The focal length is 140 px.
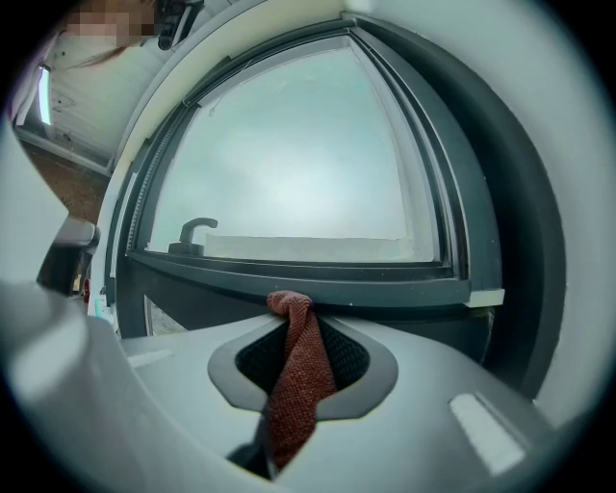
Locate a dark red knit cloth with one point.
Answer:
(293, 380)

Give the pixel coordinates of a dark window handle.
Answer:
[188, 232]

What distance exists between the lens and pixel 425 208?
0.409 feet

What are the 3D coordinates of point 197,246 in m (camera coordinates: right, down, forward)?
(-0.196, 0.010, 0.221)

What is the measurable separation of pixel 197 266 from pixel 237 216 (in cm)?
11.3

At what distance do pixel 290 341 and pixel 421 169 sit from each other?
194 millimetres

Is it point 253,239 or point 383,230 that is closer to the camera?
point 383,230

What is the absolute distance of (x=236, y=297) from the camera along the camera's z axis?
0.123 meters

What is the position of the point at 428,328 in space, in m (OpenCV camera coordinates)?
(0.081, 0.059, 0.074)

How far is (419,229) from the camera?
0.459 ft

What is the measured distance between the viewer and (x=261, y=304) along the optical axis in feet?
0.389

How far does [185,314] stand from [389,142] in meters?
0.391

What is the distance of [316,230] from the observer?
0.643 feet

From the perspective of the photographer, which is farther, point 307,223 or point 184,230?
point 184,230

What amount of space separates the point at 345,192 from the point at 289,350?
0.189 meters

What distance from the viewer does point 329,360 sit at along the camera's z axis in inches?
3.12

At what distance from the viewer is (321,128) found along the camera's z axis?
22.7cm

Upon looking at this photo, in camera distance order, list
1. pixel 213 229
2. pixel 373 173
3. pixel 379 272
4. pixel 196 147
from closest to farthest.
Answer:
1. pixel 379 272
2. pixel 373 173
3. pixel 213 229
4. pixel 196 147

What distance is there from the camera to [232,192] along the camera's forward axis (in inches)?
10.30
